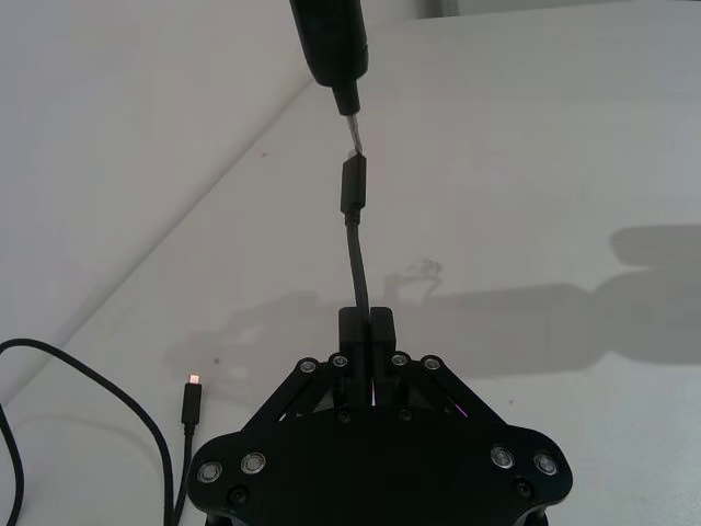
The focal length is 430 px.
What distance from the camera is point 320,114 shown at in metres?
0.57

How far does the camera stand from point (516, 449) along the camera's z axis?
0.10 metres

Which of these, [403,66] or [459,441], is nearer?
[459,441]

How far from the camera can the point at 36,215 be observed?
374 mm

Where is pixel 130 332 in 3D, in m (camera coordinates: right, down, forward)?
(-0.200, 0.062, 0.392)

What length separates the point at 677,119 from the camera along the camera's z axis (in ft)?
1.24

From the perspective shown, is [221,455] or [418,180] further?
[418,180]

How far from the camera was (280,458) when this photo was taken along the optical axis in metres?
0.10

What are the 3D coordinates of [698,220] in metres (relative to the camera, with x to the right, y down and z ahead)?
(0.246, -0.031, 0.300)

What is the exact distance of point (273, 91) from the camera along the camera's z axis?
617mm

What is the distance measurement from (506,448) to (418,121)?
0.44 meters

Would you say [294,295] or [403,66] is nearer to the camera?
[294,295]

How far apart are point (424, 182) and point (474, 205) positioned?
0.06 m

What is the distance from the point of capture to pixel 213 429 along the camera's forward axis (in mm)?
306

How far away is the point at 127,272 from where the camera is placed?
0.46m

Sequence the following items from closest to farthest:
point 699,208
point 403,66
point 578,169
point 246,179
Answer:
point 699,208, point 578,169, point 246,179, point 403,66

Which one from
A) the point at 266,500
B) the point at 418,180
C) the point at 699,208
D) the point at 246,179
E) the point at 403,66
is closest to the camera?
the point at 266,500

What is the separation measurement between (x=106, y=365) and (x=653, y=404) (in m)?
0.41

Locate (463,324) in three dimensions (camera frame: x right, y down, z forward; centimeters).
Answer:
(8.1, 4.2, 30.3)

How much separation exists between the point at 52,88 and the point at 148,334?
232 mm

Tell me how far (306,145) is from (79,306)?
30.4cm

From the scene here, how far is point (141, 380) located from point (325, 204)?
229mm

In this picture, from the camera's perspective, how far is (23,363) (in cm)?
38.1
